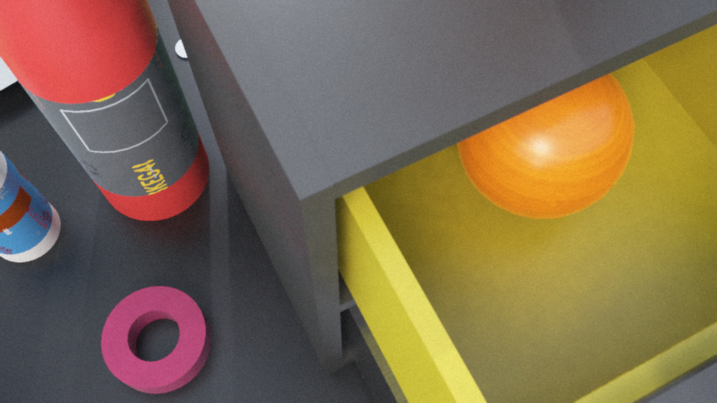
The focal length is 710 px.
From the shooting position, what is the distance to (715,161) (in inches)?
13.87

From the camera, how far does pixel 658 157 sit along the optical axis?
353 millimetres

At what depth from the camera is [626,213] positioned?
1.115 feet

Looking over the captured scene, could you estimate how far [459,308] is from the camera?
0.320m

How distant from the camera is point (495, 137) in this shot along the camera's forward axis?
29.0 cm

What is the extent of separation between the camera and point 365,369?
15.90 inches

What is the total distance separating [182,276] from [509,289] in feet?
0.784

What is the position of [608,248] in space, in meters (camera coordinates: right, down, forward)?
(0.118, 0.022, 0.332)

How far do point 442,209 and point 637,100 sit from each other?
0.121 meters

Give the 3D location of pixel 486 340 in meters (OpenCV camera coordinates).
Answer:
(0.057, 0.062, 0.314)

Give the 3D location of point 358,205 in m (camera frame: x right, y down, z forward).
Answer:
(0.000, 0.002, 0.241)

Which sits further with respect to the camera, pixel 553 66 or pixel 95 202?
pixel 95 202

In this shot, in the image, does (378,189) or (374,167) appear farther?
(378,189)

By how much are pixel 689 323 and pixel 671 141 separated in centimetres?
9.4

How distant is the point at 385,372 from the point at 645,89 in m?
0.198

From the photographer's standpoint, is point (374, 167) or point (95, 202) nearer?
point (374, 167)

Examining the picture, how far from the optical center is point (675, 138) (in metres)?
0.357

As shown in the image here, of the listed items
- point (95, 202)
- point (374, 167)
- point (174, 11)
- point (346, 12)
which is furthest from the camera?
point (95, 202)

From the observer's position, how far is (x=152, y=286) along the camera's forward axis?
1.473 ft

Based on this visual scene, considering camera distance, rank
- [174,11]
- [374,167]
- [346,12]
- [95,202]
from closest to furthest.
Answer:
[374,167] < [346,12] < [174,11] < [95,202]

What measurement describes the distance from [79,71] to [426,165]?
0.171m

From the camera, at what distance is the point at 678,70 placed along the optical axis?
357mm

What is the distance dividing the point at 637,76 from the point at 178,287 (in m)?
0.309
